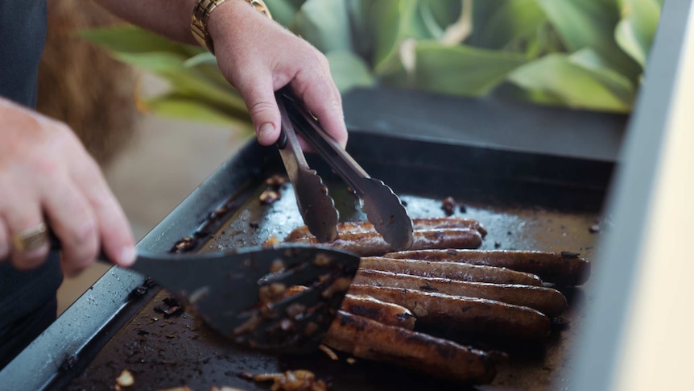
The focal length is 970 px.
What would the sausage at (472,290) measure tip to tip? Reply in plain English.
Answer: Lengthwise, the sausage at (472,290) comes in at around 0.153 m.
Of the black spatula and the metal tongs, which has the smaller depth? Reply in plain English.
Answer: Between the black spatula and the metal tongs, the one closer to the camera is the black spatula.
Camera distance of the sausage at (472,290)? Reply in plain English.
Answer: The distance from the camera to the sausage at (472,290) is 0.696 m.
